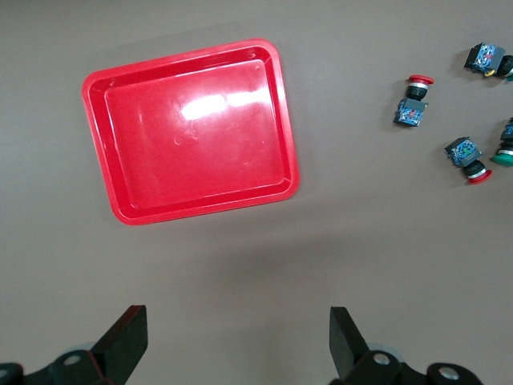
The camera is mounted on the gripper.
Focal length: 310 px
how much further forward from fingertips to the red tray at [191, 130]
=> approx. 39.0 centimetres
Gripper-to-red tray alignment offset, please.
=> 10.9 centimetres to the left and 14.3 centimetres up
